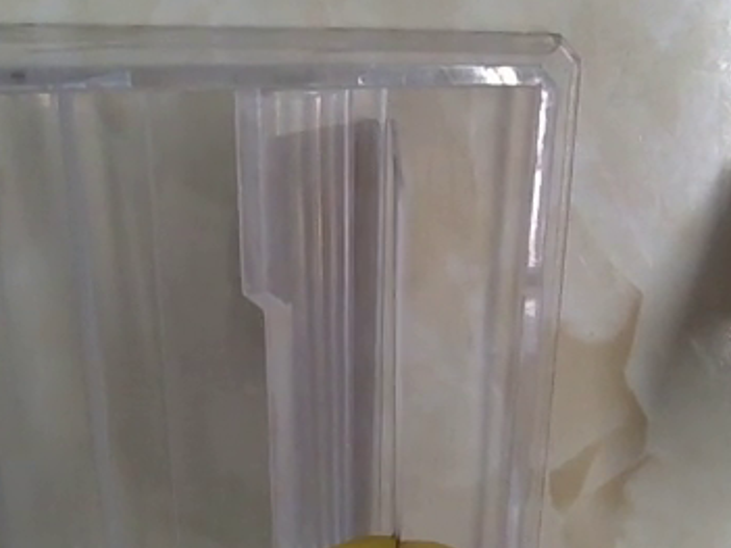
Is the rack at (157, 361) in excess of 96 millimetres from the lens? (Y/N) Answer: Y
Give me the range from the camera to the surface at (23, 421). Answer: 14.5 centimetres
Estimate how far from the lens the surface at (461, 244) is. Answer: 14.2 centimetres
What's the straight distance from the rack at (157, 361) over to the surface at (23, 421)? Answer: 2.6 centimetres
